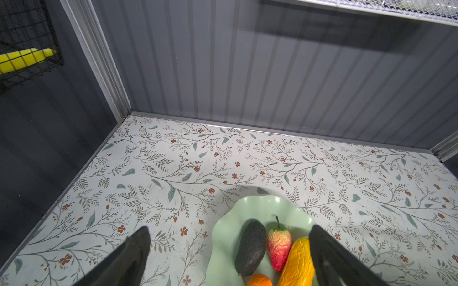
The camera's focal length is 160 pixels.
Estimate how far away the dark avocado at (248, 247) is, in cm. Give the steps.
True size: about 4.7 cm
Edges: (239, 245), (264, 252)
Size in pixels = sqrt((264 - 239)^2 + (252 - 245)^2) = 26 px
Depth = focal length * true size / size in pixels = 160 * 4.7 / 26 = 28.9 cm
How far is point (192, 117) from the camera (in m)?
0.617
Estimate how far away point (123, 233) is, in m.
0.329
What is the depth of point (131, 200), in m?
0.375
